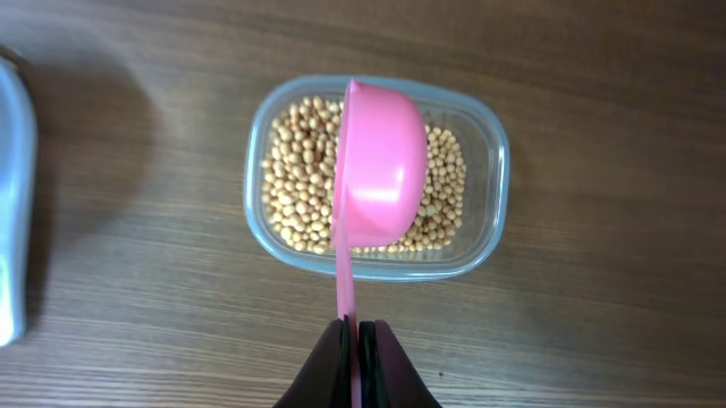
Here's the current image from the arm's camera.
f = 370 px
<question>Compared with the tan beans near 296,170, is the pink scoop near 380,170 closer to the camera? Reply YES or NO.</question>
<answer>YES</answer>
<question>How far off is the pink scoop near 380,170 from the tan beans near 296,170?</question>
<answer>10.0 centimeters</answer>
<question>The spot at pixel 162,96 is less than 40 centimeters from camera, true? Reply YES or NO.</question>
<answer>YES</answer>
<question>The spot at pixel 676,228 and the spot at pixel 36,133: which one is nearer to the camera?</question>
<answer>The spot at pixel 36,133</answer>
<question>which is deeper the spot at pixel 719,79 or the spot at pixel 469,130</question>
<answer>The spot at pixel 719,79</answer>
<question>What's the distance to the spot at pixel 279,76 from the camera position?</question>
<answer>28.6 centimeters</answer>
